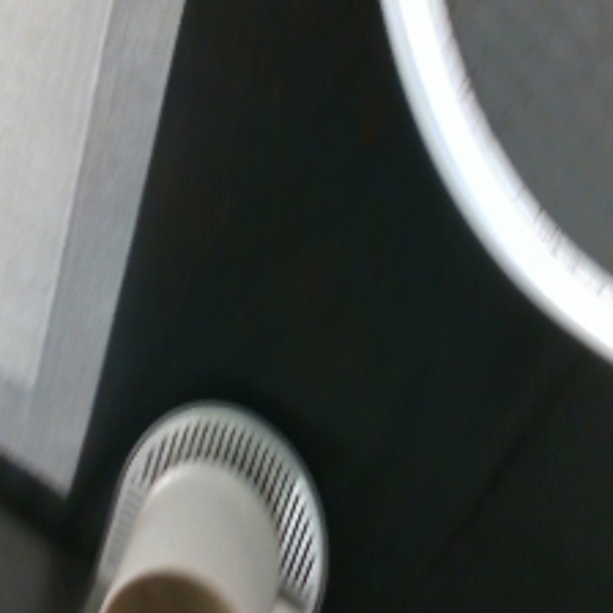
The spot at pixel (88, 53) appears at a camera distance of 427 millimeters.
The spot at pixel (214, 129) appears at a camera distance of 429 millimeters.
The spot at pixel (108, 359) appears at a camera distance of 466 millimeters.
The spot at pixel (269, 47) appears at a camera distance of 417 millimeters.
The spot at pixel (266, 529) appears at a camera distance of 438 millimeters.
The spot at pixel (149, 116) appears at a camera distance of 431 millimeters.
From the viewpoint of this photo, the spot at pixel (36, 67) is 431 millimeters away.
The spot at pixel (108, 359) lies at a distance from the spot at pixel (36, 67) of about 135 millimeters.
